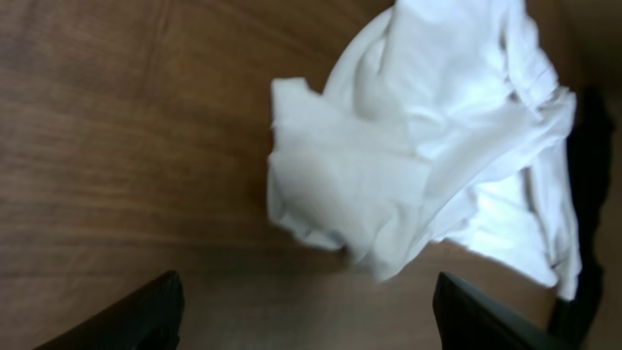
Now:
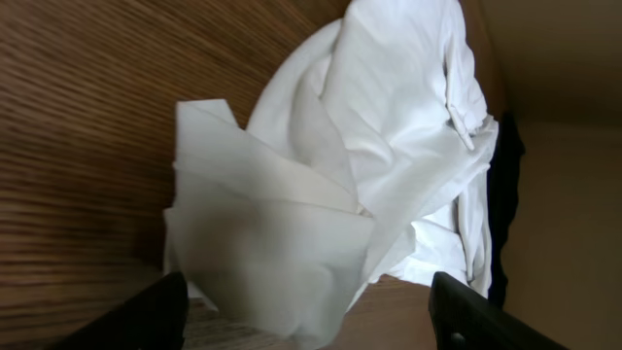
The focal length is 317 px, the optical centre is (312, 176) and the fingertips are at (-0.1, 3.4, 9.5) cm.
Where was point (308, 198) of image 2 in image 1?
[373, 146]
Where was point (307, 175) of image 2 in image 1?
[371, 128]
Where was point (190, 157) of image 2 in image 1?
[285, 117]
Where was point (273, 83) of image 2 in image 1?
[339, 64]
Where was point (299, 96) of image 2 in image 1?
[361, 73]
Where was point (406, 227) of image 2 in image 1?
[466, 188]
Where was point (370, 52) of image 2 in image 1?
[420, 31]
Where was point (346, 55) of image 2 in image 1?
[398, 37]
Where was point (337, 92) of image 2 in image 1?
[392, 68]
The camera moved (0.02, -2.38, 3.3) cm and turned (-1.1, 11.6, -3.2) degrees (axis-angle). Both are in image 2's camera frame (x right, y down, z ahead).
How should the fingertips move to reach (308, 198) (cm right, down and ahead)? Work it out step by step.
Same point in image 1: (373, 146)
Lens distortion: small
Corrected for the turn = (373, 146) rotated by (1.1, -11.6, 3.2) degrees = (310, 142)
Disparity in y = 142 - 198 = -56 px
Pixels from centre = 142 - 176 = -34 px
Depth = (focal length * move down - pixels from centre * move ahead) / disparity = (317 * (-2.38) - (-34) * 3.3) / (-56) = (-754.46 - (-112.2)) / (-56) = -642.26 / (-56) = 11.5 cm
Right of the camera = (x - centre x) * depth / focal length = (308 - 312) * 11.5 / 317 = -0.1 cm
Down from the camera = (y - centre y) * depth / focal length = (198 - 176) * 11.5 / 317 = 0.8 cm
Offset = (right, down, depth) - fingertips = (-0.1, 0.8, 11.5) - (-0.1, 3.4, 9.5) = (0.0, -2.6, 2.0) cm
If I closed now, would that point be between the fingertips? no
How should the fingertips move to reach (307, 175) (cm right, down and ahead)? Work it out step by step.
Same point in image 1: (371, 128)
Lens distortion: small
Corrected for the turn = (371, 128) rotated by (1.1, -11.6, 3.2) degrees = (309, 124)
Disparity in y = 124 - 175 = -51 px
Pixels from centre = 124 - 176 = -52 px
Depth = (focal length * move down - pixels from centre * move ahead) / disparity = (317 * (-2.38) - (-52) * 3.3) / (-51) = (-754.46 - (-171.6)) / (-51) = -582.86 / (-51) = 11.4 cm
Right of the camera = (x - centre x) * depth / focal length = (307 - 312) * 11.4 / 317 = -0.2 cm
Down from the camera = (y - centre y) * depth / focal length = (175 - 176) * 11.4 / 317 = 0.0 cm
Offset = (right, down, depth) - fingertips = (-0.2, 0.0, 11.4) - (-0.1, 3.4, 9.5) = (-0.1, -3.4, 1.9) cm
If I closed now, would that point be between the fingertips? no
